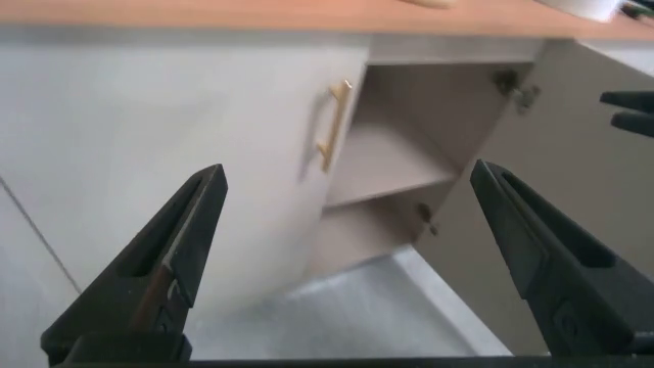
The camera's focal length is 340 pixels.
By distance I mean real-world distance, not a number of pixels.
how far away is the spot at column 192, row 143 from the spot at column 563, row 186 25.3 in
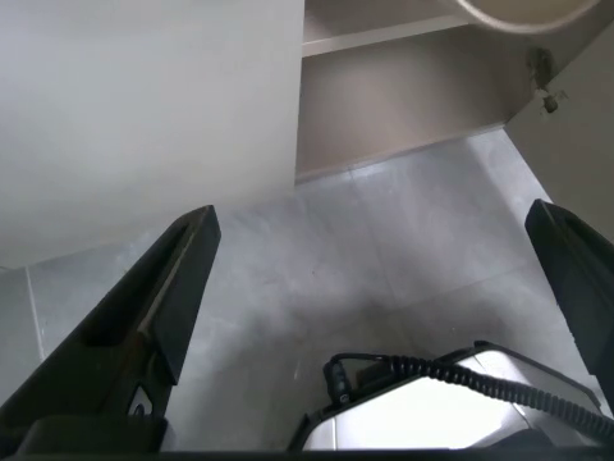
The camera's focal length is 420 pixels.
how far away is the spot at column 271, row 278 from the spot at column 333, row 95 12.3 in
